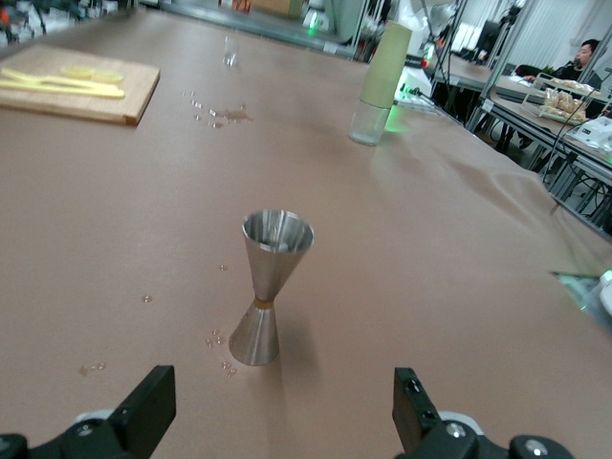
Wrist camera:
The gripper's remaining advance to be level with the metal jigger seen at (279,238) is 0.09 m.
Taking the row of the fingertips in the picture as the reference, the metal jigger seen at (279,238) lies above it.
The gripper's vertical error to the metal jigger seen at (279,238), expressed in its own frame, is 0.05 m up.
